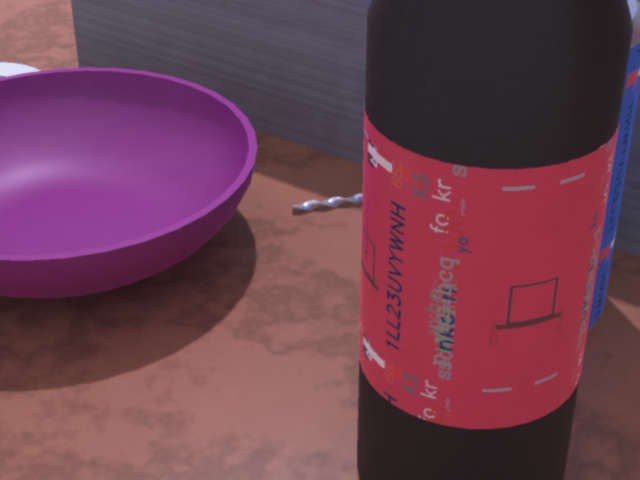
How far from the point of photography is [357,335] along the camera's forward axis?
1.299 ft

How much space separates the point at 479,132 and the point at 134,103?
25.7 cm

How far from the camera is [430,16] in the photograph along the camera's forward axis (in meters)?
0.249

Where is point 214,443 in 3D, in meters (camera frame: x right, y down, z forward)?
(-0.031, 0.060, 0.352)

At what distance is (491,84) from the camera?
24.7 cm

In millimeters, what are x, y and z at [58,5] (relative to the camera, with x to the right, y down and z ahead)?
(-141, -127, 640)

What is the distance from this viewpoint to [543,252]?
0.272 m

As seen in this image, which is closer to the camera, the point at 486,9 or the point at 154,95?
the point at 486,9

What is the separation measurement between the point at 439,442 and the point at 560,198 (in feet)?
0.249

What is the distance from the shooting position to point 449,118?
254 millimetres

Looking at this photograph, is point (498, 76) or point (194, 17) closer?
point (498, 76)

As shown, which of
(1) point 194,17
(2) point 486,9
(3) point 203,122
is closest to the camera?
(2) point 486,9

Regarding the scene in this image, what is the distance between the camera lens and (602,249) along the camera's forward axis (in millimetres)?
375

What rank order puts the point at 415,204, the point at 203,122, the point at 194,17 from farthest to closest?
the point at 194,17
the point at 203,122
the point at 415,204

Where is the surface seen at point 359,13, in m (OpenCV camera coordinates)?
(0.015, -0.088, 0.459)

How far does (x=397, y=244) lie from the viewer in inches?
11.03

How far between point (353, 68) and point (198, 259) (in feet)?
0.337

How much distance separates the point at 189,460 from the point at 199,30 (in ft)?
0.745

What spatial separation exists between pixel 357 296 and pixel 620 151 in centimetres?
10.7

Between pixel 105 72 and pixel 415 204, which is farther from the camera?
pixel 105 72

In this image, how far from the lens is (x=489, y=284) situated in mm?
274

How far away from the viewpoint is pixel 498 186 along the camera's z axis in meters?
0.260

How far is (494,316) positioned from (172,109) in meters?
0.233
